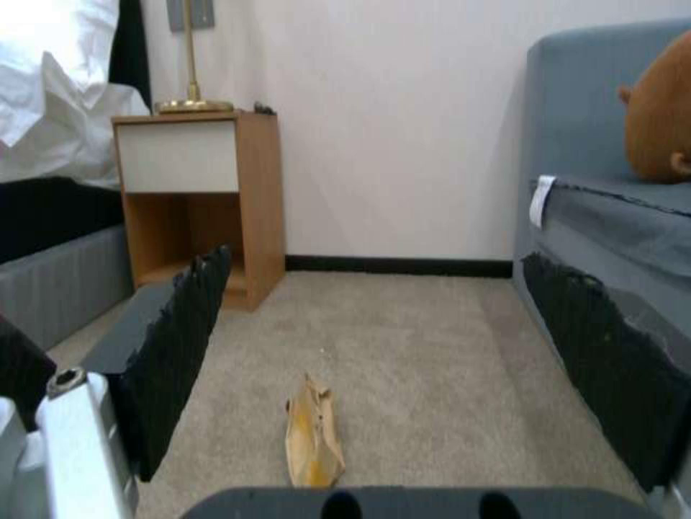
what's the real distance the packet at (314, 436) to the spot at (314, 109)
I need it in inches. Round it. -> 37 inches.
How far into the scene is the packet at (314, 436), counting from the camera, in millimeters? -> 547 millimeters.
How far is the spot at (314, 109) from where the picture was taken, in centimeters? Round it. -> 125 centimeters.
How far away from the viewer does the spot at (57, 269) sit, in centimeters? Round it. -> 91 centimeters.
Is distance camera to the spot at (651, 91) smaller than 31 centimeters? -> No.
